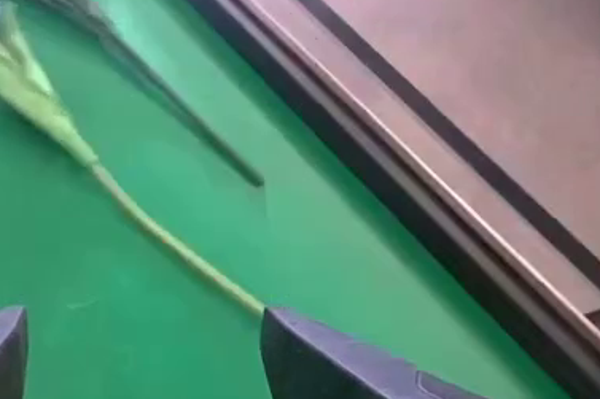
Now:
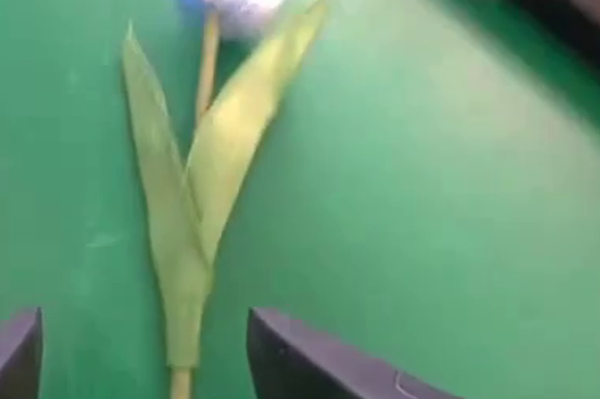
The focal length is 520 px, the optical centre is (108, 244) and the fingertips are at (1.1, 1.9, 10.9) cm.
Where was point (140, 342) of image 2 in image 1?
[105, 384]
